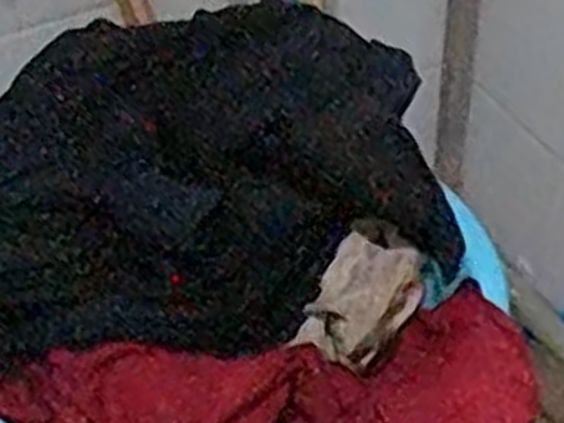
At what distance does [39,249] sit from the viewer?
1.911 feet

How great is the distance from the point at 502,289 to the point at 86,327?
234mm

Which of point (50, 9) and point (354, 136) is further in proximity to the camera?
point (50, 9)

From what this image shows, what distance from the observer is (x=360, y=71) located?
641 millimetres

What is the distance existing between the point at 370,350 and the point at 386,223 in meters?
0.088

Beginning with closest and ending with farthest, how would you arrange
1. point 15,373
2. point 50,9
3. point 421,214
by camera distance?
point 15,373 → point 421,214 → point 50,9

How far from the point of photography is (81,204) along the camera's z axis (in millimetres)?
592

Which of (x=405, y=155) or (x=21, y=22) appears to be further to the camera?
(x=21, y=22)

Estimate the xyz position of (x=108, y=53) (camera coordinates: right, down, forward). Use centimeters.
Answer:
(-9.8, -8.9, 60.0)

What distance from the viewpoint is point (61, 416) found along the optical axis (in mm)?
566

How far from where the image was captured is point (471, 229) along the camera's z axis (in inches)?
24.59

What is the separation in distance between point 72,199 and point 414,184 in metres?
0.202

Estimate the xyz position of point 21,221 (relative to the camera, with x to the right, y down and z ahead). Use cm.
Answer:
(-14.4, 0.6, 58.3)

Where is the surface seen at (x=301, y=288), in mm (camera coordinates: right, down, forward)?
(11, 45, 627)

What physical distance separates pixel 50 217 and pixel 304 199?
150 millimetres

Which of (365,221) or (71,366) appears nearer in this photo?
(71,366)

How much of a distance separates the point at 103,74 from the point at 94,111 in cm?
2.1

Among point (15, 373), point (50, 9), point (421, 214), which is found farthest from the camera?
point (50, 9)

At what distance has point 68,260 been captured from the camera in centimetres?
58.8

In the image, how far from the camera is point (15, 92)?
2.006ft

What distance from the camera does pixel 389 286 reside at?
1.930ft

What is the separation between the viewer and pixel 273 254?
627 millimetres

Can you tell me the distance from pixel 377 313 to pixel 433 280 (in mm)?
46
